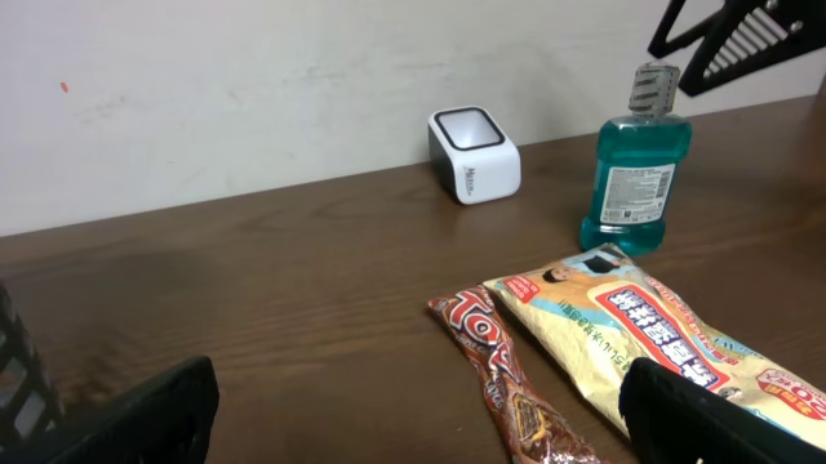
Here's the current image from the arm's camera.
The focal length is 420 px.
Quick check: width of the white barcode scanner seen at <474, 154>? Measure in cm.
10.7 centimeters.
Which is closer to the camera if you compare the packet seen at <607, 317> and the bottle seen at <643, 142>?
The packet.
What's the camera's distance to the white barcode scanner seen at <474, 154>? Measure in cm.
49.6 centimeters.
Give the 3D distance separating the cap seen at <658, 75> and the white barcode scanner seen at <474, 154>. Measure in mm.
211 millimeters.
